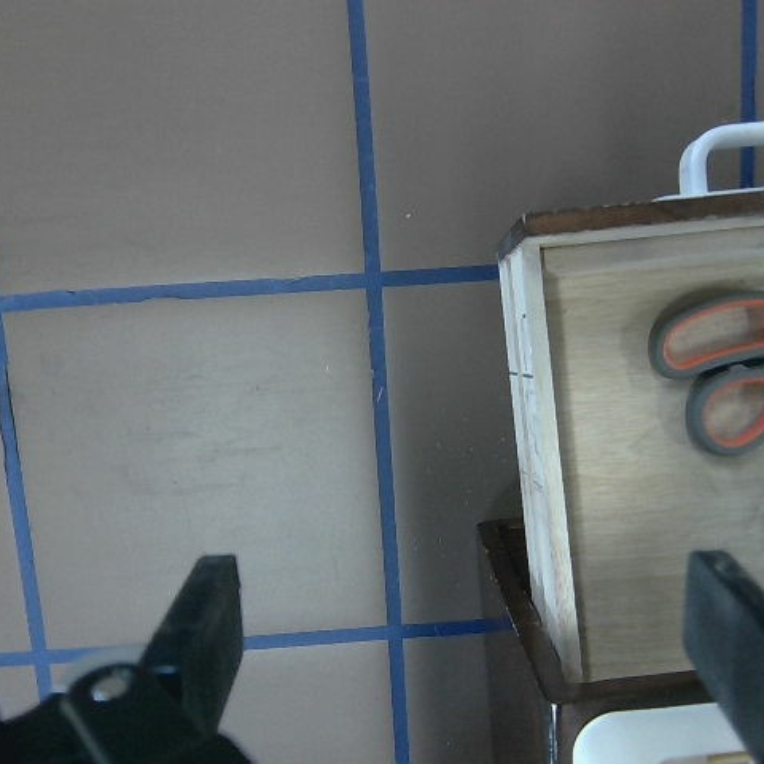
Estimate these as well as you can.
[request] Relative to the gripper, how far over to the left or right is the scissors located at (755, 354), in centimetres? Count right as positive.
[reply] 15.0
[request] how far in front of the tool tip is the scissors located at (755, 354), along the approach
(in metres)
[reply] 0.208
